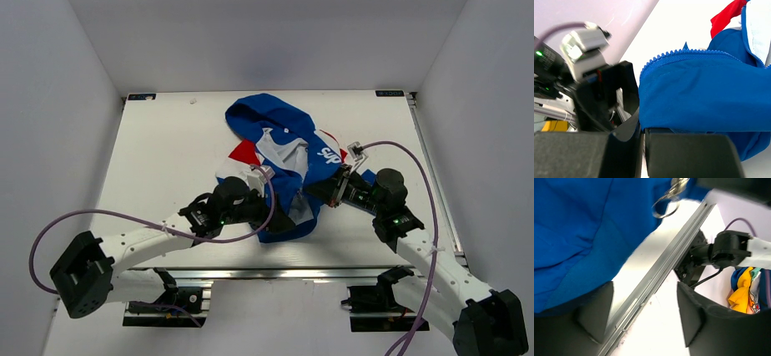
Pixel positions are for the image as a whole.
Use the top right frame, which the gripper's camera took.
Estimate the real-world distance between the spot at pixel column 564, row 169 and the spot at pixel column 587, row 71. Roughly is fine. Write numbers in words. two hundred two millimetres
I want the one farther from the camera, the spot at pixel column 540, row 69 or the spot at pixel column 710, row 164. the spot at pixel column 540, row 69
Check whether the distance from the camera to the spot at pixel column 587, row 71 is below 100 millimetres. no
Which lies at the greater depth: the spot at pixel column 652, row 30 or the spot at pixel column 564, row 154? the spot at pixel column 652, row 30
Using depth, how far is the spot at pixel column 564, row 154 from the spot at pixel column 652, row 30? Roughly is fine. Write numbers in words. six hundred seventy-seven millimetres
Is the spot at pixel column 568, row 74 farther from the camera than the spot at pixel column 564, row 169? yes
